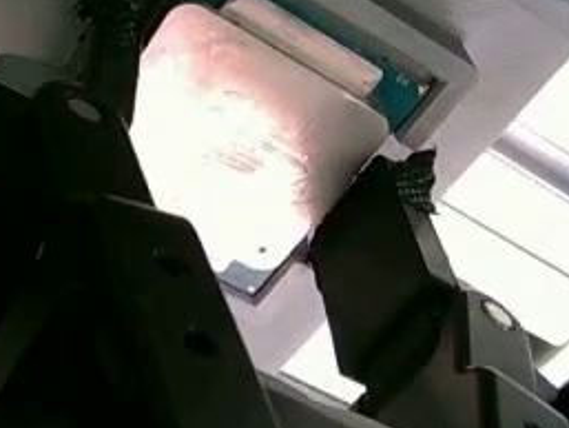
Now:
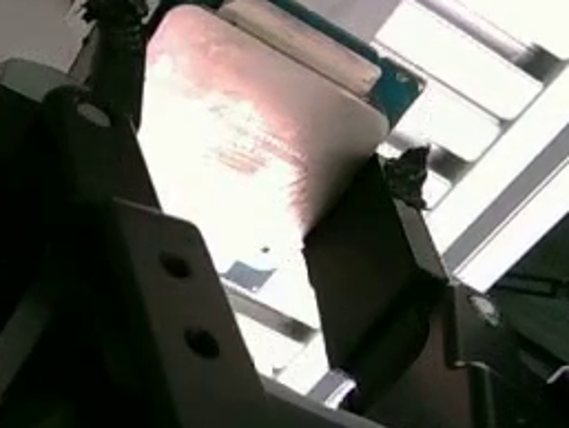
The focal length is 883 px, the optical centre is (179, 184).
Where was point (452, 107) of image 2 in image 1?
[538, 281]
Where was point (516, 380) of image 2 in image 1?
on the gripper
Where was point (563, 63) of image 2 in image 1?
out of view
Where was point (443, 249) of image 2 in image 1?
out of view
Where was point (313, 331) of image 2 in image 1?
out of view
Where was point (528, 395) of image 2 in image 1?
on the gripper
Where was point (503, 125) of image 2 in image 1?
out of view
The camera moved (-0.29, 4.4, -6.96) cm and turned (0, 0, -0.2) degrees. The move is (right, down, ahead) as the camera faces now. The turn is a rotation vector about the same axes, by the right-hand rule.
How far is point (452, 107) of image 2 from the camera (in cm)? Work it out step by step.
Same point in image 1: (538, 281)
Lens distortion: small
Corrected for the turn = (538, 281) rotated by (0, 0, 0.2) degrees = (538, 282)
Disparity in y = 282 - 107 = 175 px
Pixels from centre = 282 - 184 = 98 px
Depth = (focal length · move down - pixels from centre · move ahead) / disparity = (883 · 4.4 - 98 · (-6.96)) / 175 = (3885.2 - (-682.08)) / 175 = 4567.28 / 175 = 26.1 cm
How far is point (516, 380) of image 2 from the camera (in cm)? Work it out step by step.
Same point in image 1: it moves with the camera, so can't triangulate
Estimated depth ≈ 10.6 cm
